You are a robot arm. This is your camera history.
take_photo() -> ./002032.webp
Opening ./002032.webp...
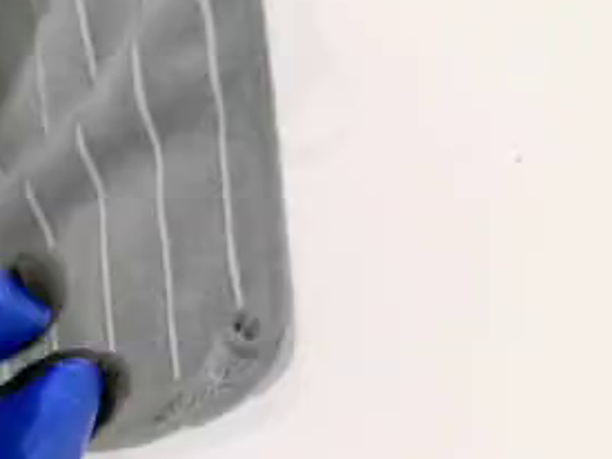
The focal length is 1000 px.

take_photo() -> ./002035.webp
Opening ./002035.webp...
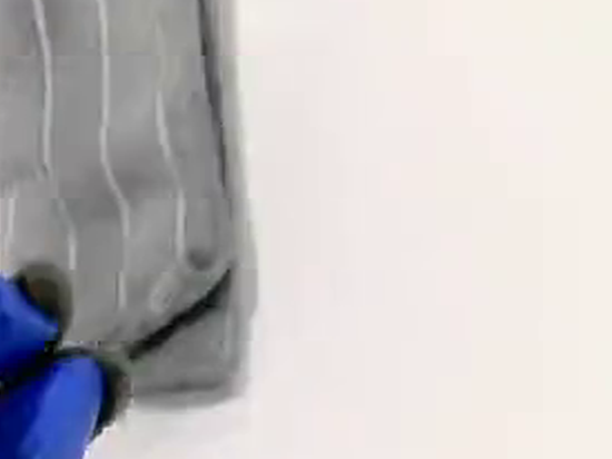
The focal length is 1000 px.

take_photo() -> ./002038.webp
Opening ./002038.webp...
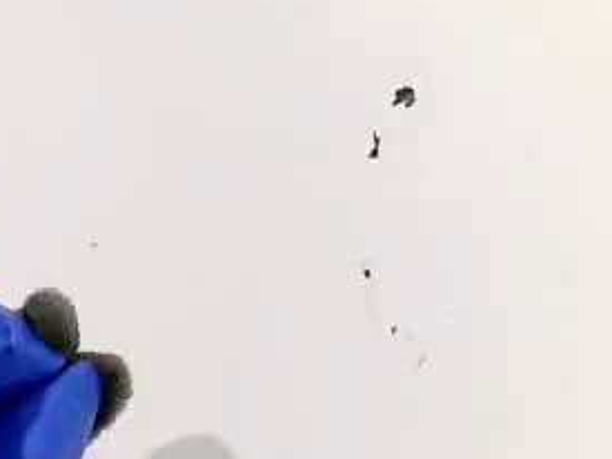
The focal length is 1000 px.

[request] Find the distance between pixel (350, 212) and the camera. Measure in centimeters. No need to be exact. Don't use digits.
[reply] sixteen centimetres
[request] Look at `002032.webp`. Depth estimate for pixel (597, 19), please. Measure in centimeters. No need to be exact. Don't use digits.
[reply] twenty-four centimetres
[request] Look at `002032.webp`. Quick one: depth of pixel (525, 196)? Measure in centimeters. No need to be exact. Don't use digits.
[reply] twenty-four centimetres
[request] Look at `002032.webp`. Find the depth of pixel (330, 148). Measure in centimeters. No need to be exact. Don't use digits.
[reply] twenty-seven centimetres
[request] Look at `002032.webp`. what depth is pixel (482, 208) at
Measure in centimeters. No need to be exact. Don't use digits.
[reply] twenty-five centimetres
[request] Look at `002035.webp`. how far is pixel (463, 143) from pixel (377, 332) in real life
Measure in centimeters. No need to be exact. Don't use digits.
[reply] five centimetres
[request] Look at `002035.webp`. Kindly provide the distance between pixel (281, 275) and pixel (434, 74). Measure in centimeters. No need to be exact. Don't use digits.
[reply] six centimetres
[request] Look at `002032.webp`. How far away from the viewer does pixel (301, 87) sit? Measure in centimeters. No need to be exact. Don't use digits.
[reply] twenty-seven centimetres
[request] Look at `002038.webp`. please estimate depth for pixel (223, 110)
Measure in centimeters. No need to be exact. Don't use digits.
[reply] eighteen centimetres
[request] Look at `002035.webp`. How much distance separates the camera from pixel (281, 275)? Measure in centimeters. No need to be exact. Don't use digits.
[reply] twenty-five centimetres
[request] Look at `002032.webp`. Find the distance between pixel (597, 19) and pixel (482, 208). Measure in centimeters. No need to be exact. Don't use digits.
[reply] five centimetres
